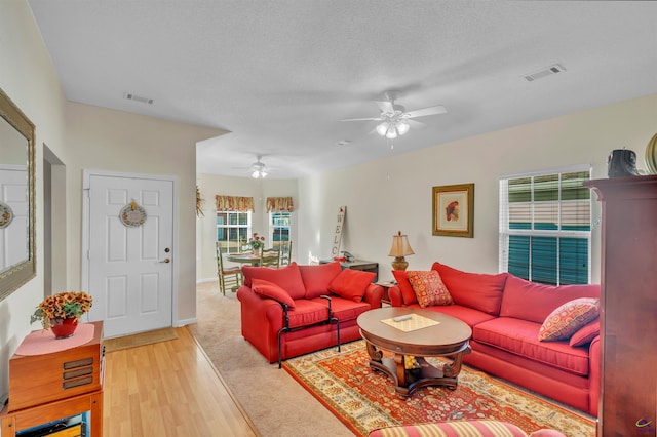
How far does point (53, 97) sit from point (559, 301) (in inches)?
195

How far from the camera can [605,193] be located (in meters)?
1.46

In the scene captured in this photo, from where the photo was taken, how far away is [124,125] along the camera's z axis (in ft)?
12.8

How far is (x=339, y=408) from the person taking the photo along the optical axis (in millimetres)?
2361

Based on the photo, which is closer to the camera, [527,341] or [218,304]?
[527,341]

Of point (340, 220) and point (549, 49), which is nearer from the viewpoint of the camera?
point (549, 49)

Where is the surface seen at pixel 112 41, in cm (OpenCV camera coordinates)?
(-163, -134, 238)

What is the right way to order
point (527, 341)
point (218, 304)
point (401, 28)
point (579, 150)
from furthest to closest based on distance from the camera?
point (218, 304) → point (579, 150) → point (527, 341) → point (401, 28)

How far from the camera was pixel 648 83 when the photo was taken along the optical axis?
2.75 metres

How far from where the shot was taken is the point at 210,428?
2193 mm

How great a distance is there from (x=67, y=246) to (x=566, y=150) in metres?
5.72

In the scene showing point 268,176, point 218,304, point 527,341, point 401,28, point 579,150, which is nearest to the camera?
point 401,28

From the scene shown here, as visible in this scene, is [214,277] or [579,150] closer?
[579,150]

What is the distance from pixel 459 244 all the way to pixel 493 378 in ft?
6.77

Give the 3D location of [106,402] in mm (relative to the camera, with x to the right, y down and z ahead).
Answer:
(-1755, 1455, 2484)

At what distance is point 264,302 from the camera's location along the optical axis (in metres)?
3.25

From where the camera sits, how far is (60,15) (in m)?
2.10

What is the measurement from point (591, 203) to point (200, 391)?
4.23 m

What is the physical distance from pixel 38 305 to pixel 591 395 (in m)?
3.79

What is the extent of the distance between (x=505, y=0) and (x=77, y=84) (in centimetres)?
378

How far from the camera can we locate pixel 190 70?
2.78 m

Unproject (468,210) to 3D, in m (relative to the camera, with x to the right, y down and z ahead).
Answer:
(1.95, -0.11, 4.38)

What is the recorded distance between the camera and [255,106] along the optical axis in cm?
359
